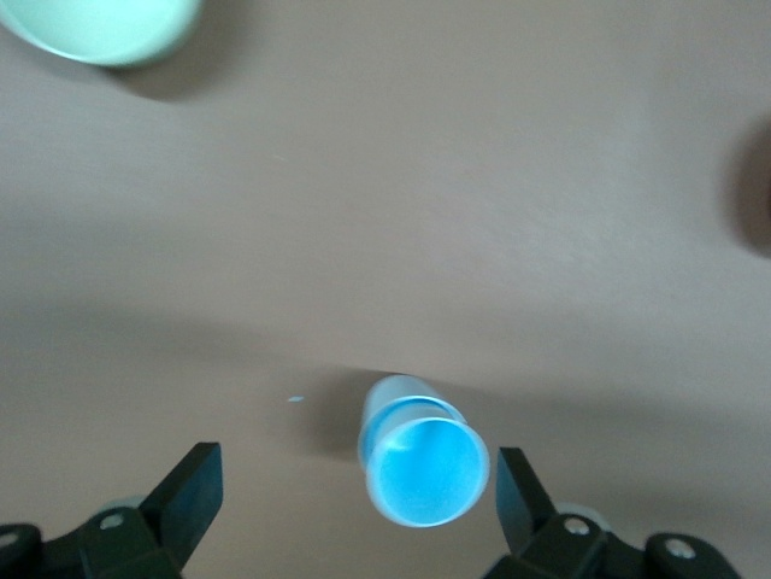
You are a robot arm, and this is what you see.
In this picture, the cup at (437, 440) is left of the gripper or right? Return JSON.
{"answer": "right"}

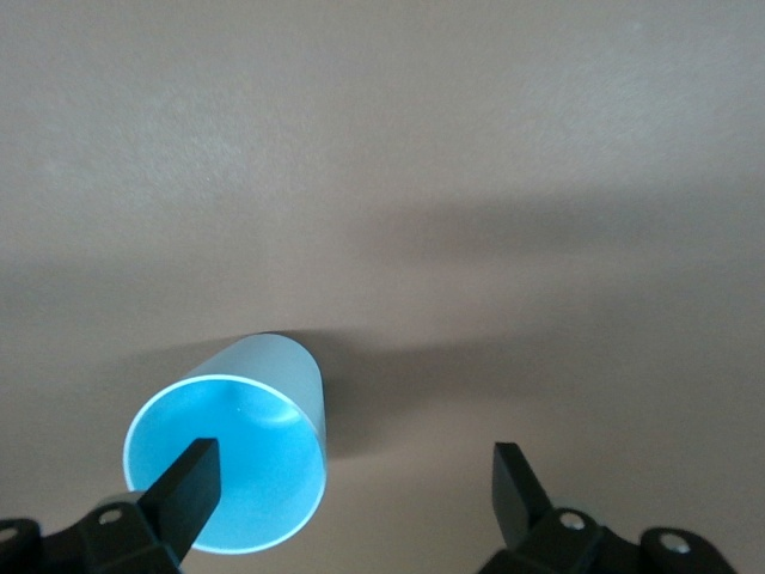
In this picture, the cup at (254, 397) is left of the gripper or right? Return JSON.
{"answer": "left"}

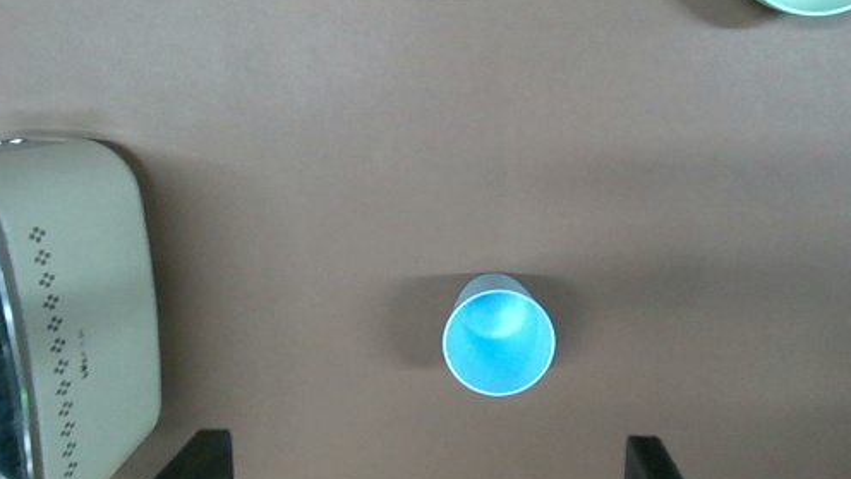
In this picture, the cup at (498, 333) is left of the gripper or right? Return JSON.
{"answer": "right"}

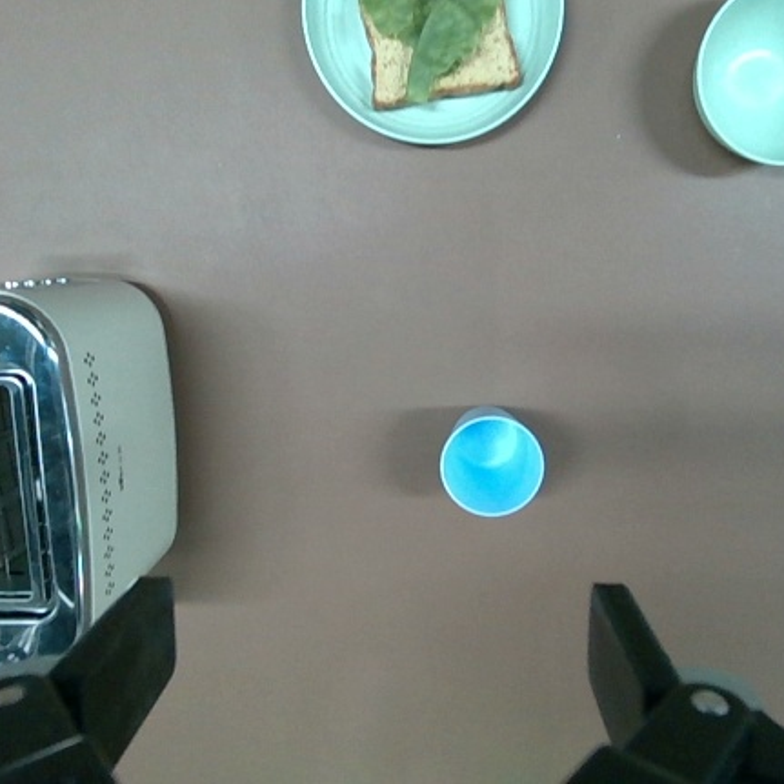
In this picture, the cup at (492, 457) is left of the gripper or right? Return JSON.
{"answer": "right"}

